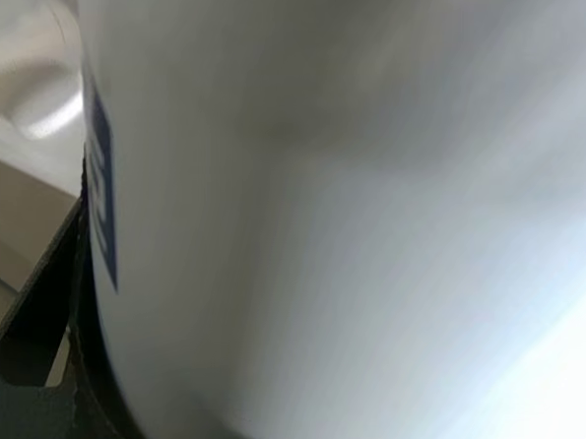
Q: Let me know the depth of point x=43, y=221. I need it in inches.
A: Roughly 26.6in.
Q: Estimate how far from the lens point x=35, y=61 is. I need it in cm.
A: 25.9cm, roughly.
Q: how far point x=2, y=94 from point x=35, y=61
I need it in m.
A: Roughly 0.025m.
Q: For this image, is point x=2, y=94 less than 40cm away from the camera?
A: Yes.
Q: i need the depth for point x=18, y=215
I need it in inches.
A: Looks like 26.8in.
